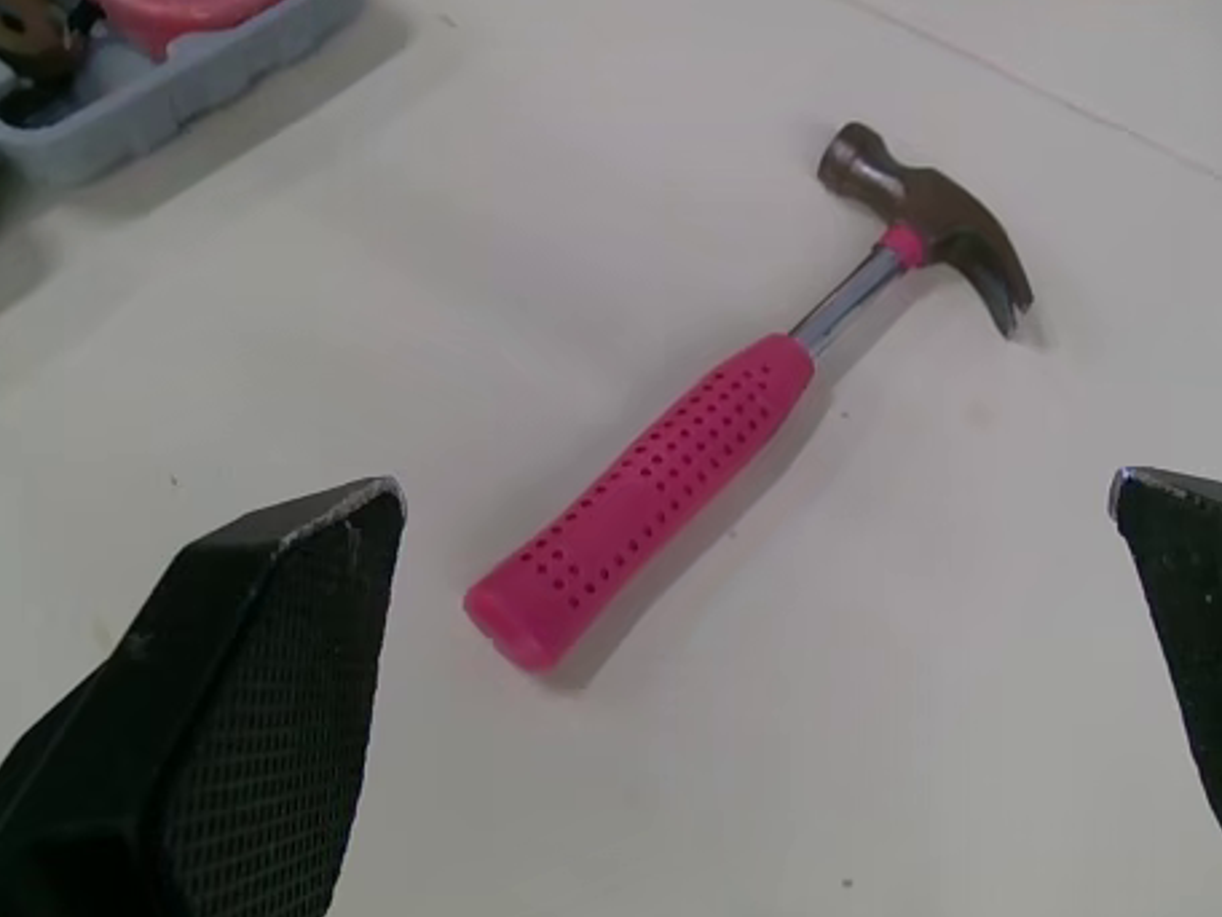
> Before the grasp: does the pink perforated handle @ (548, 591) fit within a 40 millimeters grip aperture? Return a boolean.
True
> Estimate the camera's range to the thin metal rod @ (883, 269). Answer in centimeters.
27.8 centimeters
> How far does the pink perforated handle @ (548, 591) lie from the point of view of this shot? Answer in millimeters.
214 millimeters
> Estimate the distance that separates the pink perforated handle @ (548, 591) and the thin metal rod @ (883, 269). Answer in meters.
0.127 meters
